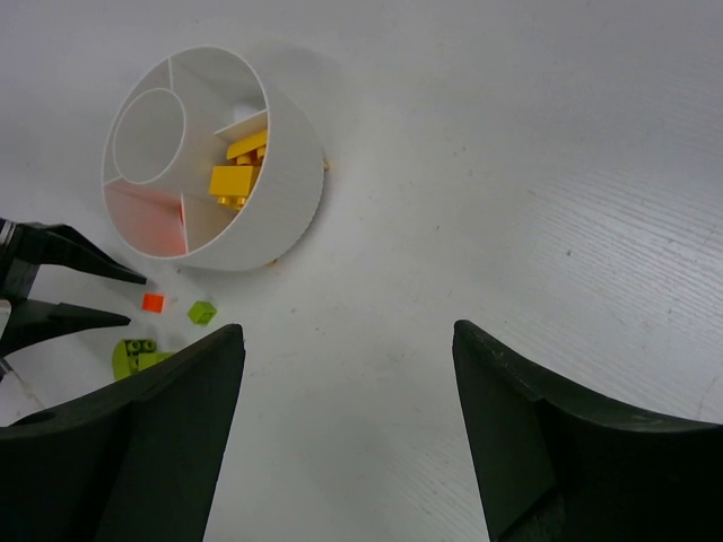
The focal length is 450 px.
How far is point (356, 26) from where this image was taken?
364 millimetres

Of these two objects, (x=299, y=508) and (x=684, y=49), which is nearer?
(x=684, y=49)

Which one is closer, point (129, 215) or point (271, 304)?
point (129, 215)

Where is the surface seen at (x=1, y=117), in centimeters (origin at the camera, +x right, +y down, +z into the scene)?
(-45.9, -19.7, 55.9)

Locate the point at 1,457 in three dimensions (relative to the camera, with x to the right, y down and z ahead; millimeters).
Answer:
(-41, 21, 50)

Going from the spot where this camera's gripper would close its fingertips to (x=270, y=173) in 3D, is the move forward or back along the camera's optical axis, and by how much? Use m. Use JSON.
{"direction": "forward", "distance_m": 0.124}

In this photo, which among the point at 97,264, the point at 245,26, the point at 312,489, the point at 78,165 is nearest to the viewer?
the point at 312,489

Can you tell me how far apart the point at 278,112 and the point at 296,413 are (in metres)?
0.220

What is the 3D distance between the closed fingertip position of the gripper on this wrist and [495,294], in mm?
173

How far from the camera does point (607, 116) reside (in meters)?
0.281

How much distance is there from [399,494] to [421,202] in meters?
0.205

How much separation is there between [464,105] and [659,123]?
12.2 centimetres

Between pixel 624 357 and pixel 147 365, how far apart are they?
0.354 meters

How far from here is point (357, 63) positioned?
35.9 cm

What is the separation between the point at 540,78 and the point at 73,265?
14.44 inches

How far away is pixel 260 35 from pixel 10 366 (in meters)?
0.449

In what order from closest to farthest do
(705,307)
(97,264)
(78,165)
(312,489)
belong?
1. (705,307)
2. (312,489)
3. (97,264)
4. (78,165)

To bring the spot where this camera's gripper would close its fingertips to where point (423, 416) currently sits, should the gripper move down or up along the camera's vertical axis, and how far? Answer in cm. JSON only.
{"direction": "down", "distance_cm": 7.8}

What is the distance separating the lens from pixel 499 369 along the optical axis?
9.9 cm

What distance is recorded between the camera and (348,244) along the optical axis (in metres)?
0.344

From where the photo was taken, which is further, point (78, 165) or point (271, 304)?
point (78, 165)

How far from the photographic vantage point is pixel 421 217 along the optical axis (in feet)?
1.058

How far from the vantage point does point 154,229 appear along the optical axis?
0.334m

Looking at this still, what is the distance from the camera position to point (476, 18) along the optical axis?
1.062ft

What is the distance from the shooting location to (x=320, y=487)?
1.082 feet

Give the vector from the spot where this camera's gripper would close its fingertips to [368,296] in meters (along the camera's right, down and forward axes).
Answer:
(0.009, -0.002, 0.183)

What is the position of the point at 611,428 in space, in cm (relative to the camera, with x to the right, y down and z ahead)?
(3.3, 2.0, 5.8)
